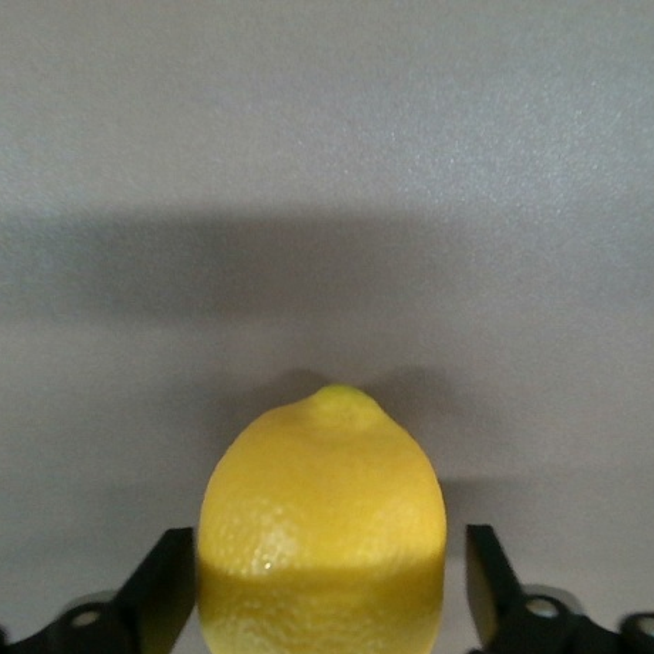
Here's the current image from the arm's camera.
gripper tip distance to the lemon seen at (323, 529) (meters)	0.049
